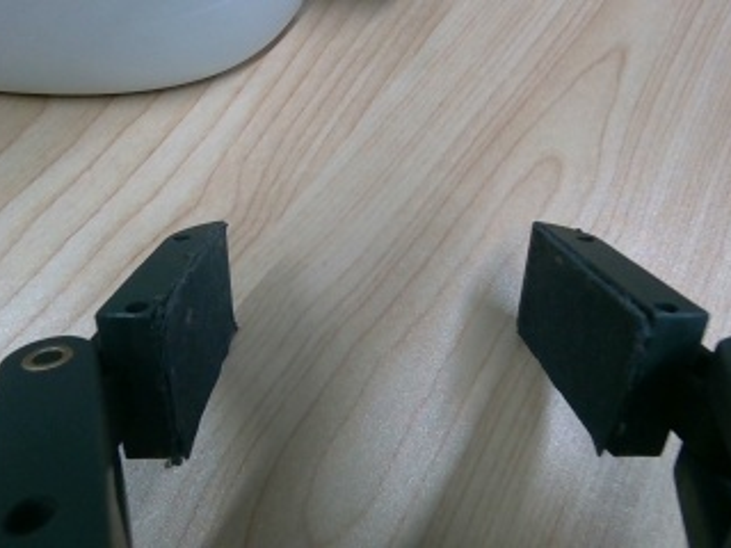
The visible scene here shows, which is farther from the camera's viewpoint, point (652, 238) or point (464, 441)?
point (652, 238)

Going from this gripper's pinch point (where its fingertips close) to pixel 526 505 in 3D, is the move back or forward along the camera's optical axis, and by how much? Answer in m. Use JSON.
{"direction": "back", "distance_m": 0.019}

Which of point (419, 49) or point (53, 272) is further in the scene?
point (419, 49)

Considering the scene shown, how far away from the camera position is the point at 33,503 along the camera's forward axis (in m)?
0.05

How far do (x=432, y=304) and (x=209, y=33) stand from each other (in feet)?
0.29

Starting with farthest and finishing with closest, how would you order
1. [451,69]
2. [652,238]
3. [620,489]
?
1. [451,69]
2. [652,238]
3. [620,489]

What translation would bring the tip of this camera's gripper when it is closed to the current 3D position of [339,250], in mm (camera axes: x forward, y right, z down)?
(3, -11, -8)

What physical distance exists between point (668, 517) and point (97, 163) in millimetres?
147

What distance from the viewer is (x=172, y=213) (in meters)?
0.12

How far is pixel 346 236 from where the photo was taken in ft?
0.38

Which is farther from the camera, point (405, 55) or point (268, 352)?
point (405, 55)

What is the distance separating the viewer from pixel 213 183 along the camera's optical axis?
12.1cm

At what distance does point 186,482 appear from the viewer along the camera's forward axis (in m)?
0.09

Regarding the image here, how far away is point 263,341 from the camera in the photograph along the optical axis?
10.5 centimetres

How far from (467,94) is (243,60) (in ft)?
0.20

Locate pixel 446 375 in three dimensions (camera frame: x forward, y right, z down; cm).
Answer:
(10.3, 1.7, 2.1)

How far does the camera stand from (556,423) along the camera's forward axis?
10.0 cm

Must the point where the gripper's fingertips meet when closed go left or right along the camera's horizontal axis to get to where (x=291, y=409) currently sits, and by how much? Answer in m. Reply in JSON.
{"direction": "left", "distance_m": 0.020}

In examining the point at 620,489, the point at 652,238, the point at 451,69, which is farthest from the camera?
the point at 451,69

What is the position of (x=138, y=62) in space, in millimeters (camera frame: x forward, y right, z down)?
(123, -58, -54)

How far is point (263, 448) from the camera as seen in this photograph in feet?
0.31

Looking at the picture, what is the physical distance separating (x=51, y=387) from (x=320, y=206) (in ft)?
0.24

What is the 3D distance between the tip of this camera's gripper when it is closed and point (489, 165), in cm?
4.2

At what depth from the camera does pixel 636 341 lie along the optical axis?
0.209 feet

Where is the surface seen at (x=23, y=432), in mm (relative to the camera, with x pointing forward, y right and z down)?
(53, -38, 18)

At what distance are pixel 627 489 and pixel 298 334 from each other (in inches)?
2.77

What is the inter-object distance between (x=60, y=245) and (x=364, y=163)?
7.5 centimetres
